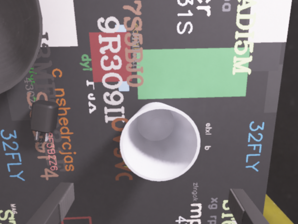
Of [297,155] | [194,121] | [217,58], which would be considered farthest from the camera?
[297,155]

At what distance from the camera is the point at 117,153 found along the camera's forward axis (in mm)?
311

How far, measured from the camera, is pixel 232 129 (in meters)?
0.31

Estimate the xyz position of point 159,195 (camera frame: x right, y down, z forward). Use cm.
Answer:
(1.8, 13.6, 33.1)

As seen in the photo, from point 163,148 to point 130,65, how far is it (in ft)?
0.41

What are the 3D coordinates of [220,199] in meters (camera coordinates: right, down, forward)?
(0.119, 0.146, 0.337)

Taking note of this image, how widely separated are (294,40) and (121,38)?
70.2 cm

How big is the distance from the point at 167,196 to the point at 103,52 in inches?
9.59

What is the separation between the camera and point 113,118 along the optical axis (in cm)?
29.7

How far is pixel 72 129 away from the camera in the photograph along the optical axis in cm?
29.9

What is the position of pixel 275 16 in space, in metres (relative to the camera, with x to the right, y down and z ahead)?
(0.169, -0.128, 0.270)

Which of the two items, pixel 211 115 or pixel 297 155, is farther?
pixel 297 155

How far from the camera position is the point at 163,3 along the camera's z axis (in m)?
0.26

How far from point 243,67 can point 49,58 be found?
0.882 feet

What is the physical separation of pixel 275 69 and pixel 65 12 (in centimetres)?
29.6

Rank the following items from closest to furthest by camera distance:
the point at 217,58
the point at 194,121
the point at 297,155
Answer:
the point at 217,58, the point at 194,121, the point at 297,155

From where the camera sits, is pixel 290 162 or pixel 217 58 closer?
pixel 217 58

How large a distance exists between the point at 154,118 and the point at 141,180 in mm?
106

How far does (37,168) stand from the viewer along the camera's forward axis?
313 millimetres

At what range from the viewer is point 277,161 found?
807 mm

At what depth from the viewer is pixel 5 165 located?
310 millimetres

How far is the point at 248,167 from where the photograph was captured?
0.32 metres
